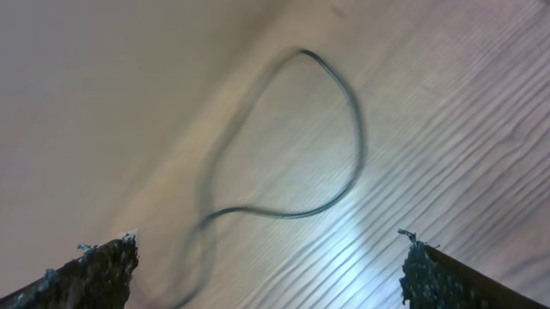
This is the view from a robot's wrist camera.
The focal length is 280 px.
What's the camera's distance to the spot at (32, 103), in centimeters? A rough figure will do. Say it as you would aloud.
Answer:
Thirty-three centimetres
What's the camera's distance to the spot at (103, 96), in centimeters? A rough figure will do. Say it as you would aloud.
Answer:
Thirty-seven centimetres
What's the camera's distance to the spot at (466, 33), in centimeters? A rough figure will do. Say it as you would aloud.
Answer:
Twenty-nine centimetres
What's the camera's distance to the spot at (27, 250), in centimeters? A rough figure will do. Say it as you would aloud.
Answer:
Forty-three centimetres
